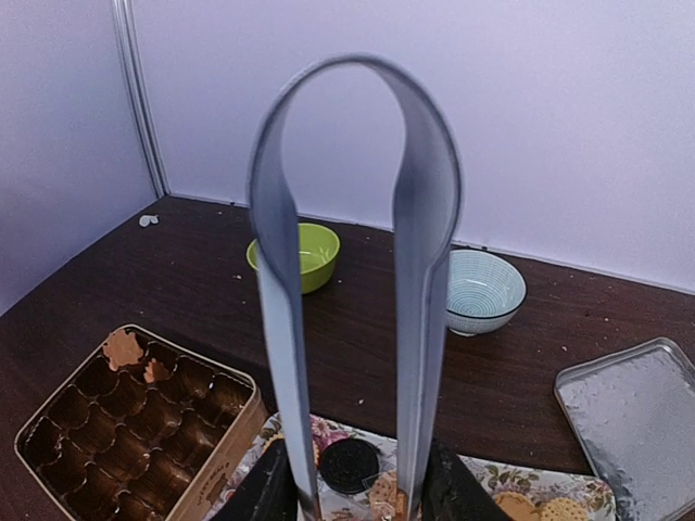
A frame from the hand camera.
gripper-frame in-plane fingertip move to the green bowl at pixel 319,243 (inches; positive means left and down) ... [1.8, 3.4]
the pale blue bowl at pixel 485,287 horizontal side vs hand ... right
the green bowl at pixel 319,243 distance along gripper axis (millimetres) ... 380
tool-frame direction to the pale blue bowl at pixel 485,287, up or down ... down
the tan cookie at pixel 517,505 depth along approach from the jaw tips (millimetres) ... 56
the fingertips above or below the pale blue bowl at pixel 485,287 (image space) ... below
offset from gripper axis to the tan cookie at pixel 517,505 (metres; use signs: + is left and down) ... [-0.117, 0.160]
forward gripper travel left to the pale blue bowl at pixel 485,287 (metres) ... 0.289
